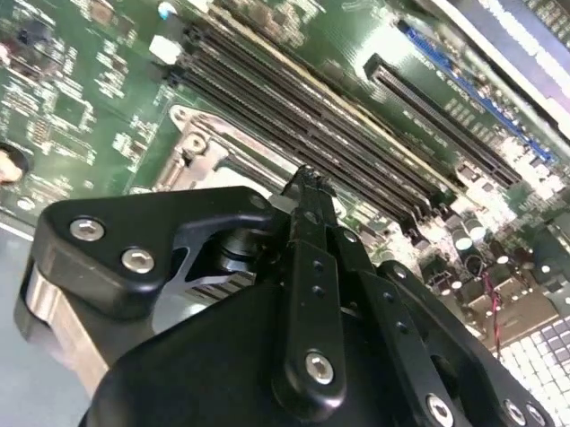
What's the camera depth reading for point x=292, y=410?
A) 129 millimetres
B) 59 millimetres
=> B
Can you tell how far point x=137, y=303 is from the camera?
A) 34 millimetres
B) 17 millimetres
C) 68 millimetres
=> C
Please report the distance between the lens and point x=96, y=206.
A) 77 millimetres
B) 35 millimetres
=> A
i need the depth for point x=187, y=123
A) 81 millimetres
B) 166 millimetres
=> B
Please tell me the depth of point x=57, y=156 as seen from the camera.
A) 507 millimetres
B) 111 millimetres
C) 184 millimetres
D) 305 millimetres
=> C
